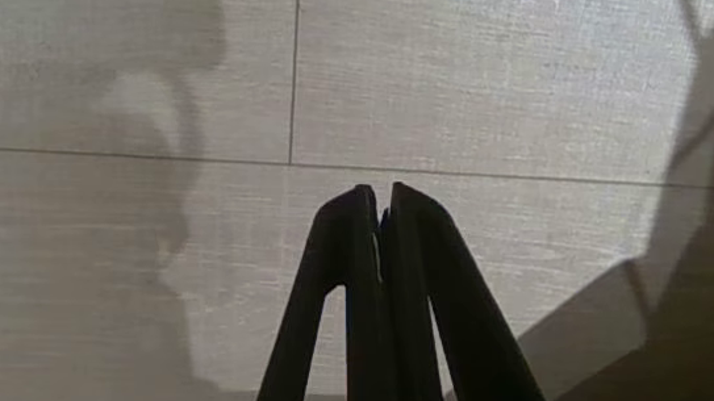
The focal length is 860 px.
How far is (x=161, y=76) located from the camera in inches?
16.57

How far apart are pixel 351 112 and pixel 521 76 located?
8.4cm

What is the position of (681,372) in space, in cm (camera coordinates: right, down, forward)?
(18.4, 9.8, 49.4)

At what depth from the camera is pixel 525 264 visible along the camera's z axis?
0.47 meters

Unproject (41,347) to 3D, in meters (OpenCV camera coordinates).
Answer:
(-0.178, 0.083, 0.472)

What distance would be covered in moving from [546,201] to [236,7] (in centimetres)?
18.6

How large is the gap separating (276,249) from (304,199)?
0.104 feet

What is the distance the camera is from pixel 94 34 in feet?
1.35

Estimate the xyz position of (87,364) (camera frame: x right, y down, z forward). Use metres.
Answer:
(-0.154, 0.093, 0.477)

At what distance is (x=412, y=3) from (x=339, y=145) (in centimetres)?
7.7

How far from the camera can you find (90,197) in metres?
0.44

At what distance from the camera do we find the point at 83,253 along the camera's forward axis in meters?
0.45

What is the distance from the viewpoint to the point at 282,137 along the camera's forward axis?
17.09 inches

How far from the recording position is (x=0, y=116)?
1.390 feet

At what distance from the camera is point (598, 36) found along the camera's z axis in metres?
0.42

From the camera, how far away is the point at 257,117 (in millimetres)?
430

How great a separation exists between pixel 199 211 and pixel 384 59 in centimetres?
12.3

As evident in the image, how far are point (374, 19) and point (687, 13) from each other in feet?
0.49
